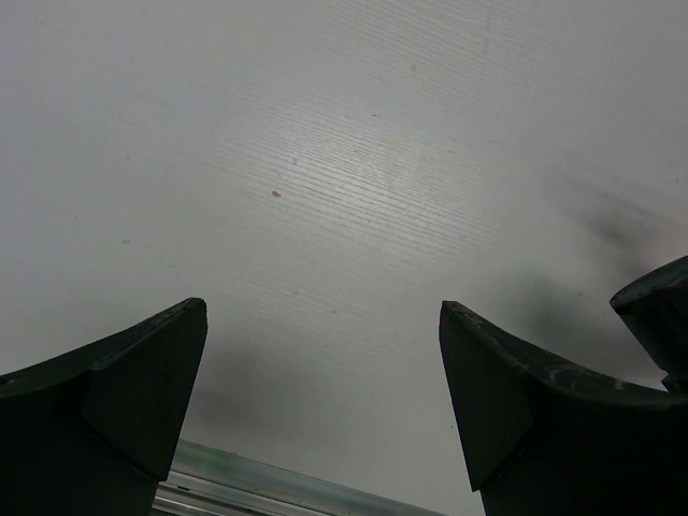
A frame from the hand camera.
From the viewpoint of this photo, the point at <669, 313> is 226 mm away.
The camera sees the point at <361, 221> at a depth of 341 mm.
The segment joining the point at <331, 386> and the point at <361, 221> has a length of 135 mm.
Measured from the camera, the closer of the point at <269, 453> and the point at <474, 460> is the point at <474, 460>.
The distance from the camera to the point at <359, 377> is 344 mm.
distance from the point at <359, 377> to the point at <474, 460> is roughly 238 mm
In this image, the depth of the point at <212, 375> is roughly 331 mm.
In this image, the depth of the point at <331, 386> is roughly 342 mm.
